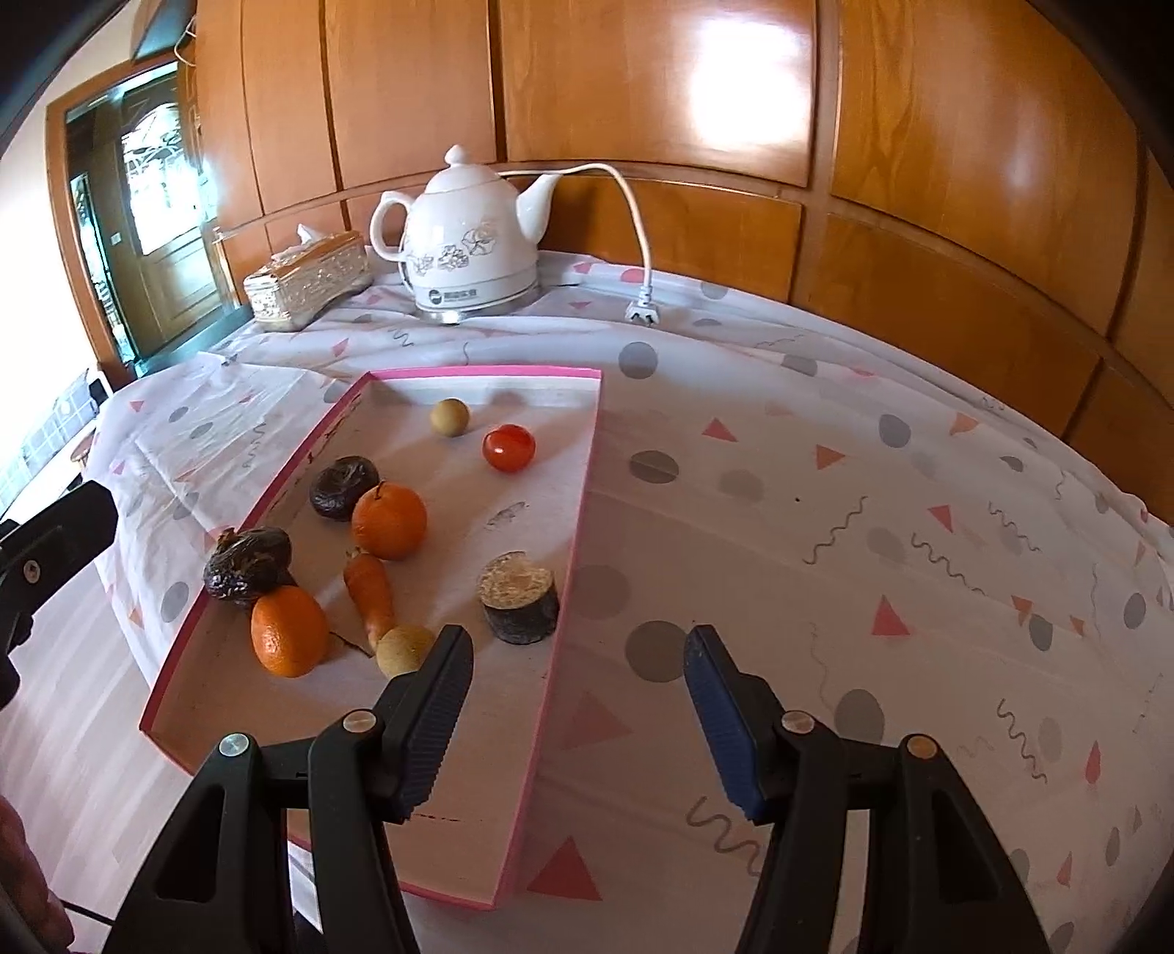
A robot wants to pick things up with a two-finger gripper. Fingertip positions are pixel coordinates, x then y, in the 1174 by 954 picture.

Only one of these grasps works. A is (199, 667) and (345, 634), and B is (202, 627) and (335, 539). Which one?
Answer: B

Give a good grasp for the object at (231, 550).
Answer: [[227, 658], [327, 531]]

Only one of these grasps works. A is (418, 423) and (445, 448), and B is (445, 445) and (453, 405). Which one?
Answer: B

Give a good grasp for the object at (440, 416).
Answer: [[418, 430], [485, 415]]

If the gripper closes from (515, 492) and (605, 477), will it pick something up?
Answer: No

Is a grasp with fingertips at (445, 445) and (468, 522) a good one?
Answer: No

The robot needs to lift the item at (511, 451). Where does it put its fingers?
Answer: [[467, 467], [553, 457]]

